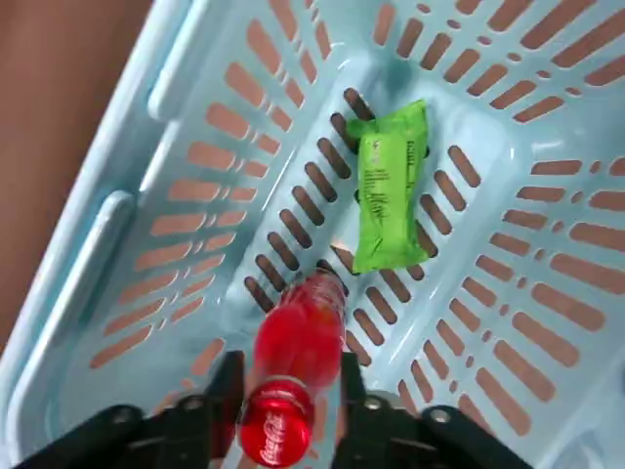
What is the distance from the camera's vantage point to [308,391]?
137 mm

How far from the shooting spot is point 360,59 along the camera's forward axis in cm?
29.1

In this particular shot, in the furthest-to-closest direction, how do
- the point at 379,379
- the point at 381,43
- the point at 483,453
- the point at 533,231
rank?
the point at 379,379 → the point at 381,43 → the point at 533,231 → the point at 483,453

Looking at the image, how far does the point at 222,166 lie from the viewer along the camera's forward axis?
0.683 feet

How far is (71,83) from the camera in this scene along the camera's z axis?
1.045ft

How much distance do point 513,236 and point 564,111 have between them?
83 millimetres

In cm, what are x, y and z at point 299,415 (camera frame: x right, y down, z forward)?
(-0.5, 6.0, 12.5)

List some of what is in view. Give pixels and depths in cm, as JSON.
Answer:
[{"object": "blue basket", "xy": [104, 255], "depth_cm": 15.1}, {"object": "green snack", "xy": [389, 200], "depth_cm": 26.4}, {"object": "upright cola bottle", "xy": [293, 346], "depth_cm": 16.6}]

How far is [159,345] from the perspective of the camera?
246mm

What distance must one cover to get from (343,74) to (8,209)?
31.7cm

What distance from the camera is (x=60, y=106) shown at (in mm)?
322

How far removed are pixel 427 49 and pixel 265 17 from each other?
0.127m

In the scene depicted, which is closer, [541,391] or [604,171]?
[541,391]

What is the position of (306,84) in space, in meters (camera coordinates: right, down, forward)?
(-0.005, -0.107, 0.265)

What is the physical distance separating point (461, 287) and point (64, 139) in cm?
35.3

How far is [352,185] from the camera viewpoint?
0.309 metres

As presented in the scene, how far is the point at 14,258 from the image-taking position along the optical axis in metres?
0.342

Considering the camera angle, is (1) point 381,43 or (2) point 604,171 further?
(1) point 381,43
